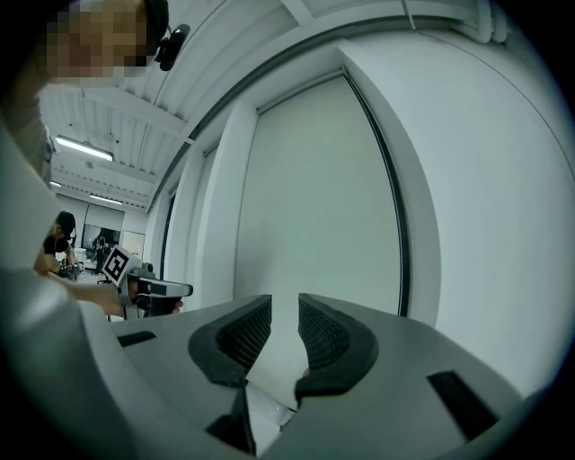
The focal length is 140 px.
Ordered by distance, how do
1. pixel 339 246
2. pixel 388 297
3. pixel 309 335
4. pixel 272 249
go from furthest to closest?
pixel 272 249 → pixel 339 246 → pixel 388 297 → pixel 309 335

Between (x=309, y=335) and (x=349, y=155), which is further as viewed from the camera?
(x=349, y=155)

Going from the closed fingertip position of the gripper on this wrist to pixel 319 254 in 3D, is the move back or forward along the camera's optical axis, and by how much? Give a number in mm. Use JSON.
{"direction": "forward", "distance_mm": 409}

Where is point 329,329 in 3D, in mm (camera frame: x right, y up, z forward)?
(27, -61, 68)

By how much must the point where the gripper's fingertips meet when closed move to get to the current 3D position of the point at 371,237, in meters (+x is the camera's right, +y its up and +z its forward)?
(0.309, 0.016, 0.315)

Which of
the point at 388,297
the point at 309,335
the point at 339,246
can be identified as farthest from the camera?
the point at 339,246

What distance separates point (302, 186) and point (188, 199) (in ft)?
4.609

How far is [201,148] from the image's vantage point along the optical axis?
1.477m

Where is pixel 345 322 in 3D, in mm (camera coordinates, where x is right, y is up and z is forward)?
(33, -52, 61)

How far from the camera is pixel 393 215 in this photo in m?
0.387

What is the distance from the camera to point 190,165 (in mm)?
1419

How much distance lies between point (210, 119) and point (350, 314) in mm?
1998

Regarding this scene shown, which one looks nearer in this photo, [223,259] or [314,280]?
[314,280]

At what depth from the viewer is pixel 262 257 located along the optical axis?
658mm

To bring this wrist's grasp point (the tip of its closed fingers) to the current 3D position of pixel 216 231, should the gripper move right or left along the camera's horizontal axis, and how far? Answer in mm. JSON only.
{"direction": "left", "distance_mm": 347}

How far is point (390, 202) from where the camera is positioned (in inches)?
15.70

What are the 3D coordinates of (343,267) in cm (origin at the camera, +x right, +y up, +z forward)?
(21.4, -14.5, 45.4)

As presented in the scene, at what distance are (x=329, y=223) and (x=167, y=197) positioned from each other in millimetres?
3518

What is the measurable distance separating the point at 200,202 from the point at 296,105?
1349 millimetres

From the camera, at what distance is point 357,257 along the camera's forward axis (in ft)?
1.431

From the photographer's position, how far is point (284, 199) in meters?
0.669

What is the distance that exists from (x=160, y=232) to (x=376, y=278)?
136.97 inches

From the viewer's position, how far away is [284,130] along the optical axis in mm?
797

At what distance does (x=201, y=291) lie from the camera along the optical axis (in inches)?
22.02

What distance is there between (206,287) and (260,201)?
0.530 m

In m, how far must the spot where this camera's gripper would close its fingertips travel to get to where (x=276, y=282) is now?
0.521

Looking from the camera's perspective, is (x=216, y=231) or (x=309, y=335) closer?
(x=309, y=335)
